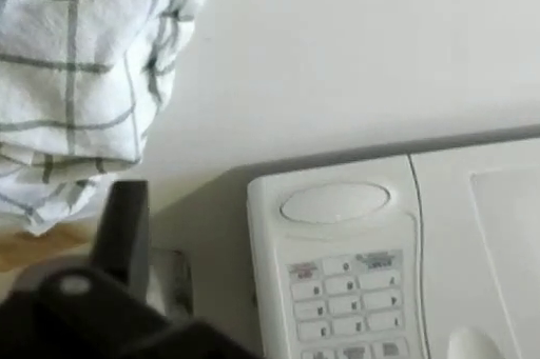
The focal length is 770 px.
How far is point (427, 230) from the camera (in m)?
0.44
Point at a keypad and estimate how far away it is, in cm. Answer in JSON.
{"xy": [348, 295], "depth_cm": 42.9}
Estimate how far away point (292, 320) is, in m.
0.43
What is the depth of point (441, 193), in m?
0.46
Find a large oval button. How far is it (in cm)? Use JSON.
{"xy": [335, 202], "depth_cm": 46.3}
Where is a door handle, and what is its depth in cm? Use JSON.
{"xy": [479, 355], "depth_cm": 39.7}
